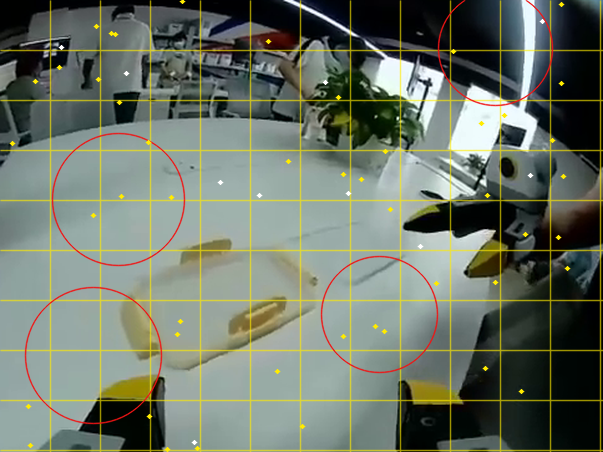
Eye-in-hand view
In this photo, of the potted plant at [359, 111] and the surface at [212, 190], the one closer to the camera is the surface at [212, 190].
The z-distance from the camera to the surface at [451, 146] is 476.3 cm.
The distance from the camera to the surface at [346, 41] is 138.5 cm.
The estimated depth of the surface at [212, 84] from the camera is 270.6 cm.
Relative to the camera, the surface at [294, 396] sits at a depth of 17.9 cm.
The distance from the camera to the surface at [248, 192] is 47.5 cm.
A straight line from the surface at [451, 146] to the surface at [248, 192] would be 564.8 cm long.
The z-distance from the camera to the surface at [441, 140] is 490.6 cm.
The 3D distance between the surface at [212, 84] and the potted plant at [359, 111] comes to 265.5 cm.
